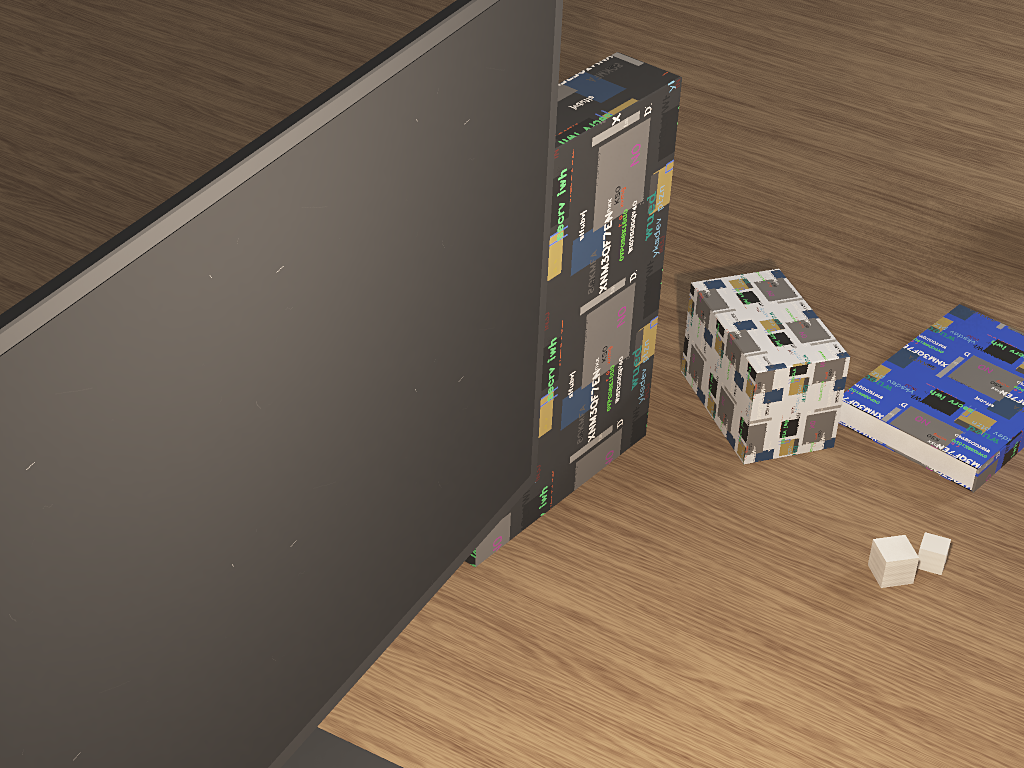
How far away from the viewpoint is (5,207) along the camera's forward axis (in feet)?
5.035

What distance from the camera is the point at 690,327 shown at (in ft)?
4.410

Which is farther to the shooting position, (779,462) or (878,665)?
(779,462)

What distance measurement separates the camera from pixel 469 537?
3.475 ft

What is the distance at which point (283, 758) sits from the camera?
933 mm

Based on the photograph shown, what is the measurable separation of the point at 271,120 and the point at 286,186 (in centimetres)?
94.3

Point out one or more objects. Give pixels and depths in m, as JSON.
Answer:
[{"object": "cube", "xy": [933, 553], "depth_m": 1.196}, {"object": "box", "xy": [763, 365], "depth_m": 1.247}]

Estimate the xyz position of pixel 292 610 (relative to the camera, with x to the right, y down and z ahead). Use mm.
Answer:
(-108, 111, 886)

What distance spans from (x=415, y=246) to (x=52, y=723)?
0.942 ft

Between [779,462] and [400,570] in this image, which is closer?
[400,570]

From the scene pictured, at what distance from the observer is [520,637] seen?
1143 mm

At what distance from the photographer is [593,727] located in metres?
1.084

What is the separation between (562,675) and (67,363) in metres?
0.531

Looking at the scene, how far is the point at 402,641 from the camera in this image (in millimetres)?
1136

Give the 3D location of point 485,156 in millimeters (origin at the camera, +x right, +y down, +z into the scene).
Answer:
(-13, -115, 913)

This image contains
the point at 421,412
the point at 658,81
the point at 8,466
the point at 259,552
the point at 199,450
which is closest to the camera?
the point at 8,466

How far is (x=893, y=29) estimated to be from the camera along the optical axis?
1.877 metres

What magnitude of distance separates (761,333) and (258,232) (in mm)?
603
